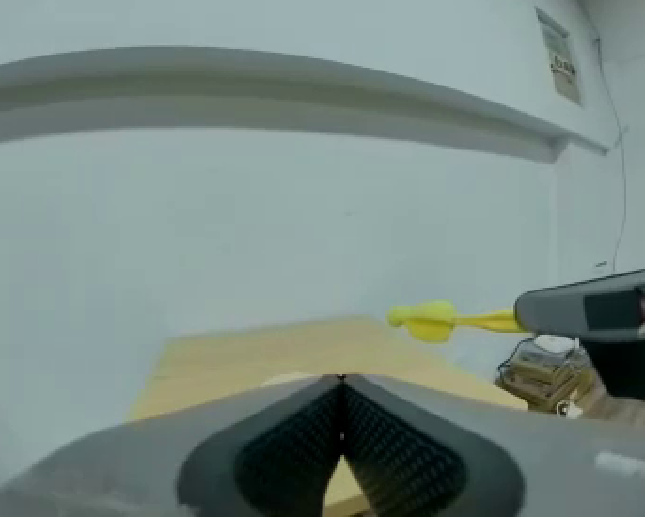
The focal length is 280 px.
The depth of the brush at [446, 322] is 19.7 centimetres.
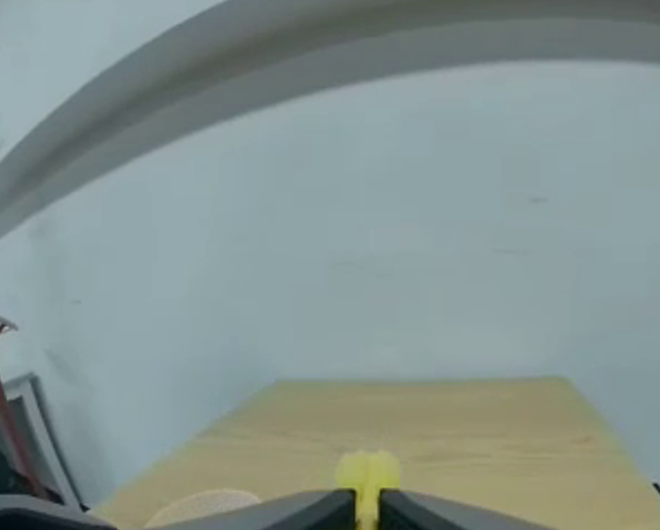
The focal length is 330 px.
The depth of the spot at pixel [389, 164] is 58.5 centimetres.
